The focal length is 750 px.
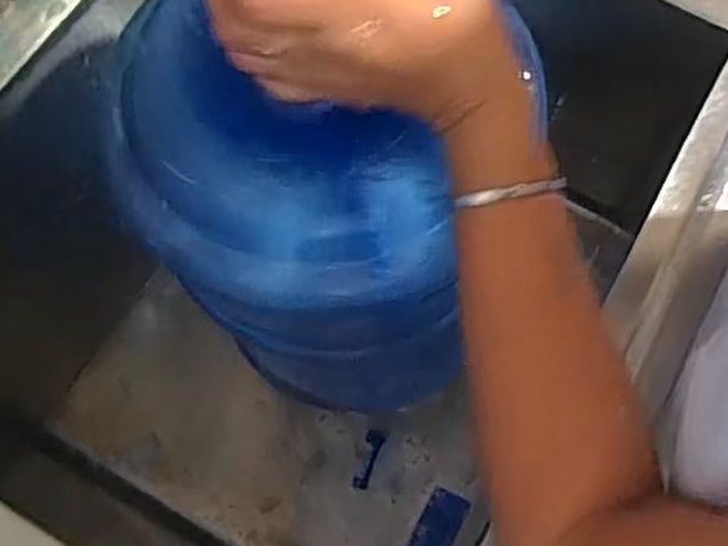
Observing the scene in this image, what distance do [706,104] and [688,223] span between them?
0.095 meters

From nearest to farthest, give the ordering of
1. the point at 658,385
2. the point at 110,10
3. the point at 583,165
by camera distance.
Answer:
the point at 658,385, the point at 110,10, the point at 583,165

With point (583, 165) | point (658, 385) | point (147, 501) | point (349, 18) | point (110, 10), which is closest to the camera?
point (349, 18)

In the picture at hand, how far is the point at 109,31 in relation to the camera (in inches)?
23.51

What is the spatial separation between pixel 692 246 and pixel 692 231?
10 millimetres

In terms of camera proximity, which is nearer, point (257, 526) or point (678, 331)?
point (678, 331)

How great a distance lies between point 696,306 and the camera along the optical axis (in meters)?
0.465

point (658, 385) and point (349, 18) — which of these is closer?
point (349, 18)

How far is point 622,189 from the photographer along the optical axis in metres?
0.853

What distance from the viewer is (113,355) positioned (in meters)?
0.905

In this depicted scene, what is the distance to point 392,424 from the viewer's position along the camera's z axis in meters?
0.793

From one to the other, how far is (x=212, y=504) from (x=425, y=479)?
0.216 metres

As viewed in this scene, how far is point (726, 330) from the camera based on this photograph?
0.281 meters

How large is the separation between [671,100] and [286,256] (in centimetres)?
61.7

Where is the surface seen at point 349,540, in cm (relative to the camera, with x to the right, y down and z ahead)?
(-1.3, 27.2, 77.4)

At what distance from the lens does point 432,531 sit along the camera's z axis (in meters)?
0.737

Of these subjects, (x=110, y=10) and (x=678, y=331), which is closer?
(x=678, y=331)

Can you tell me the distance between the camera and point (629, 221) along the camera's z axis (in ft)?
2.799

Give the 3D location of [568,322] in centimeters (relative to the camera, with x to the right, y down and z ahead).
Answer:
(9.1, 2.2, 32.3)

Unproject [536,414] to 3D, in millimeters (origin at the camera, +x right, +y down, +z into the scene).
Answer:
(71, 58, 303)

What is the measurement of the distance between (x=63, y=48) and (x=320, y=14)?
0.344m

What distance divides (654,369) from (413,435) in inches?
14.95

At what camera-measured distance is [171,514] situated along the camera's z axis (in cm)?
76.0
